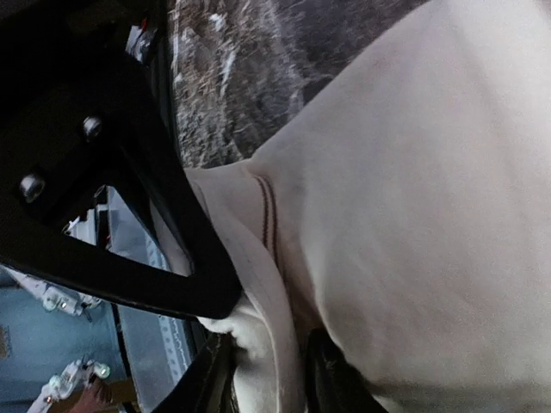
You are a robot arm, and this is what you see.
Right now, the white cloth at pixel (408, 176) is seven centimetres from the gripper tips.
